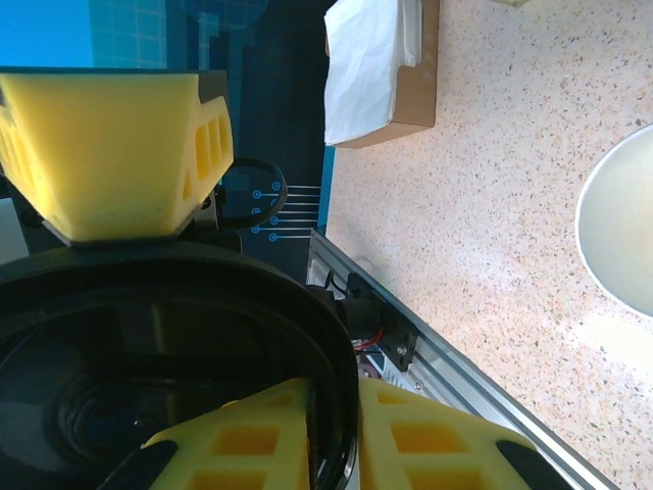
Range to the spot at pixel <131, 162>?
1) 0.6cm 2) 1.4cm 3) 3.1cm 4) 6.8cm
4
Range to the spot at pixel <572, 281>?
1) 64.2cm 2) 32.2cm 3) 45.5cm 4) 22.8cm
2
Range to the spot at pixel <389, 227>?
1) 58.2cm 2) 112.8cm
1
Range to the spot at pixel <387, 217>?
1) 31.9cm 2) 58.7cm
2
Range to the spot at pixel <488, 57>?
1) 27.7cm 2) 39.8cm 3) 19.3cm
2
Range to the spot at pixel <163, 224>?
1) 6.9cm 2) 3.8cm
1
